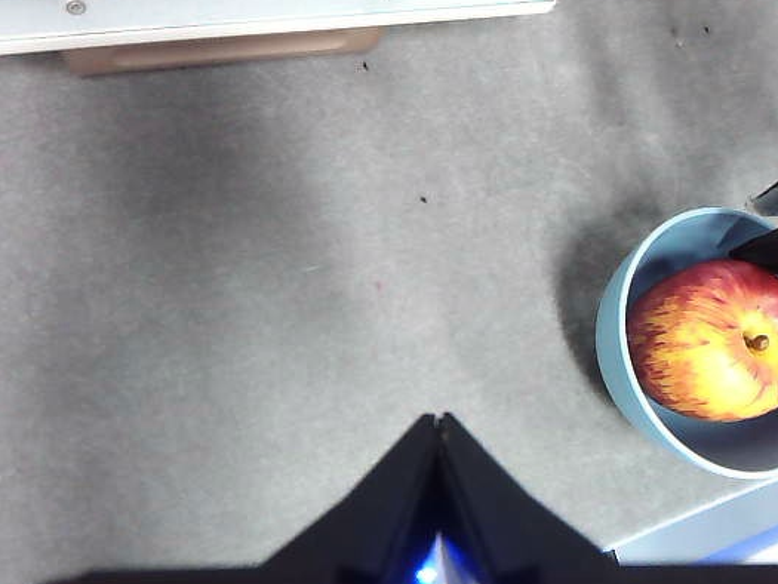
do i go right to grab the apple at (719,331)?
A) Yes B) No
A
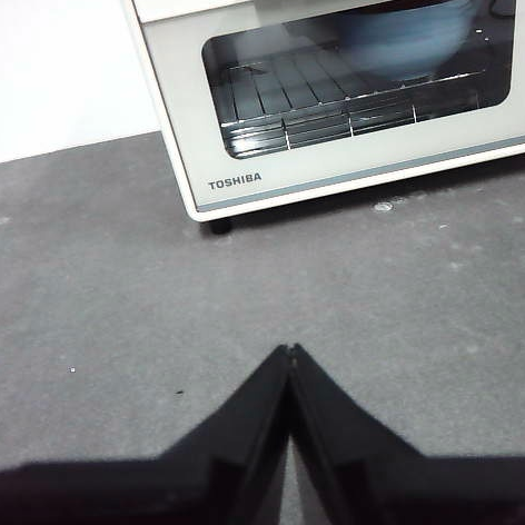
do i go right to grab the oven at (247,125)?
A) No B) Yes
A
